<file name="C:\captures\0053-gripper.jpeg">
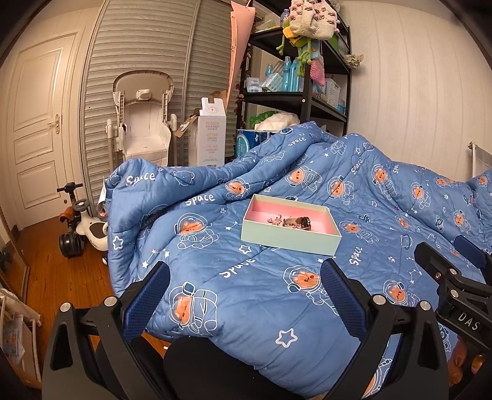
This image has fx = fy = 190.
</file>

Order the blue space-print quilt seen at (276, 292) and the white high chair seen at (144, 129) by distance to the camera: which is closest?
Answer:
blue space-print quilt
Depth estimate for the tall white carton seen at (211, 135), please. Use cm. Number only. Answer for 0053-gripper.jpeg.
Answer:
70.5
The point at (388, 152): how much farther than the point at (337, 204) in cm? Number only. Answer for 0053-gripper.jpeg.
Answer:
58.6
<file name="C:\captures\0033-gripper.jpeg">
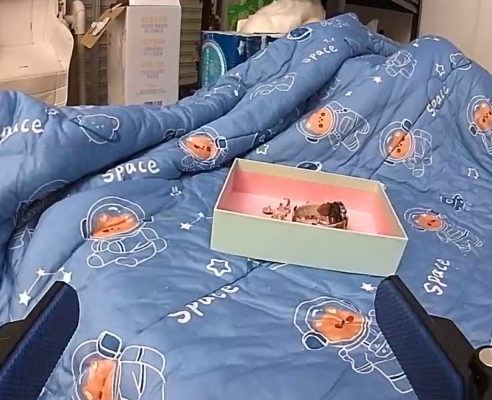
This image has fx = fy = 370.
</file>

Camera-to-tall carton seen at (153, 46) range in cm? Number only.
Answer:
69.0
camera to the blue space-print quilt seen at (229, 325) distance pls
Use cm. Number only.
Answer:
28.3
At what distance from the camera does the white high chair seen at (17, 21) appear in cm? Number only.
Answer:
109.5
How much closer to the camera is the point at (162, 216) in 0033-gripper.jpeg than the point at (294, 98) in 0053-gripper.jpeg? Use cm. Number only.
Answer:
41.8
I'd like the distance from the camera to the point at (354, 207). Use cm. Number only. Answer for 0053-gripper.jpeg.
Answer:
55.2
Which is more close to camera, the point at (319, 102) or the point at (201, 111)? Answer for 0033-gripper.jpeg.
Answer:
point at (201, 111)
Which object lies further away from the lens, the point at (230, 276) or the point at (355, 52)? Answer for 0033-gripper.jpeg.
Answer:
point at (355, 52)
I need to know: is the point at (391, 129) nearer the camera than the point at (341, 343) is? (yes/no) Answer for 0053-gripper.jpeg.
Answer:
no
